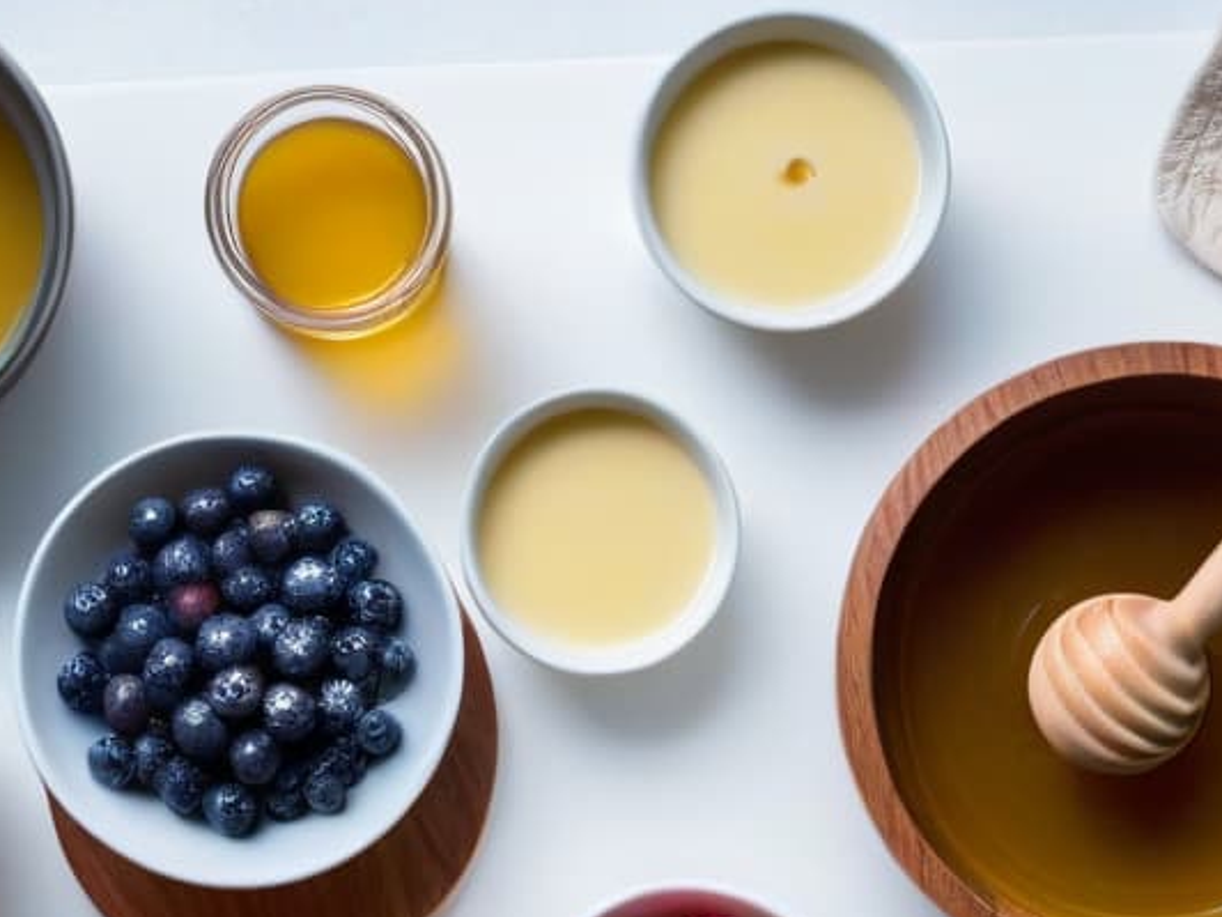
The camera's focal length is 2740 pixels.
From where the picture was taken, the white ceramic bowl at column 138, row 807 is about 749 mm away.
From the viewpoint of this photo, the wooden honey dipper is 707 mm away.
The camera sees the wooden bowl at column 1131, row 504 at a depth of 762 mm.
